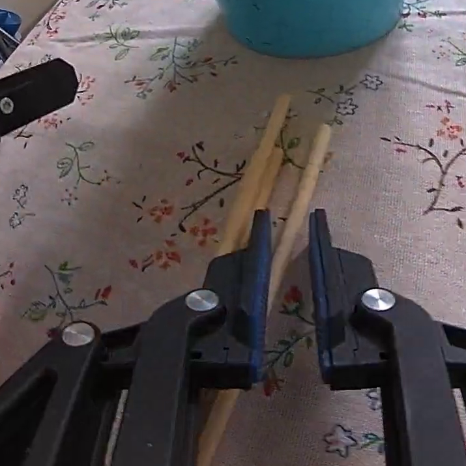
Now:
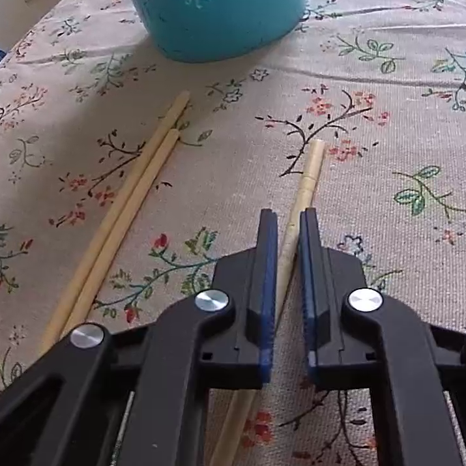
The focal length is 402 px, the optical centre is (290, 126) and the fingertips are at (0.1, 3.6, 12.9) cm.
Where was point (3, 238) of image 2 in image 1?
[68, 281]
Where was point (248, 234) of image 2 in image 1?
[399, 284]
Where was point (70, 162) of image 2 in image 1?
[144, 181]
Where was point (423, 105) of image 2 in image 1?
out of view
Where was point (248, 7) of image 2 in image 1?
[360, 1]
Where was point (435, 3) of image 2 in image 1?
out of view
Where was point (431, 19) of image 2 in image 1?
out of view
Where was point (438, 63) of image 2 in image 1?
out of view
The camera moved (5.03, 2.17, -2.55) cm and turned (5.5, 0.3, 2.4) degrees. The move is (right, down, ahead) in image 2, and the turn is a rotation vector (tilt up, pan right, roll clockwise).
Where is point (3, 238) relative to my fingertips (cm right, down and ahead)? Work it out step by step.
In image 1: (68, 281)
Lens distortion: significant, but it mostly cancels in the depth
Corrected for the turn = (68, 281) rotated by (-5.5, -0.3, -2.4) degrees = (63, 338)
Disparity in y = 338 - 238 = 100 px
Pixels from centre = 338 - 126 = 212 px
Depth = (focal length * move down - pixels from centre * move ahead) / disparity = (402 * 2.17 - 212 * (-2.55)) / 100 = (872.34 - (-540.6)) / 100 = 1412.94 / 100 = 14.1 cm
Right of the camera: about -12.9 cm
Down from the camera: about 5.0 cm
Offset = (right, down, depth) - fingertips = (-12.9, 5.0, 14.1) - (0.1, 3.6, 12.9) = (-13.0, 1.4, 1.2) cm
Is that point where the fingertips would close? no
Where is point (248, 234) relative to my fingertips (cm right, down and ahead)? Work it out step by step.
In image 1: (399, 284)
Lens distortion: significant, but it mostly cancels in the depth
Corrected for the turn = (399, 284) rotated by (-5.5, -0.3, -2.4) degrees = (409, 325)
Disparity in x = 409 - 248 = 161 px
Pixels from centre = 409 - 290 = 119 px
Depth = (focal length * move right - pixels from centre * move ahead) / disparity = (402 * 5.03 - 119 * (-2.55)) / 161 = (2022.06 - (-303.45)) / 161 = 2325.51 / 161 = 14.4 cm
Right of the camera = (x - centre x) * depth / focal length = (248 - 290) * 14.4 / 402 = -1.5 cm
Down from the camera = (y - centre y) * depth / focal length = (234 - 126) * 14.4 / 402 = 3.9 cm
Offset = (right, down, depth) - fingertips = (-1.5, 3.9, 14.4) - (0.1, 3.6, 12.9) = (-1.6, 0.3, 1.5) cm
Is that point where the fingertips would close? maybe
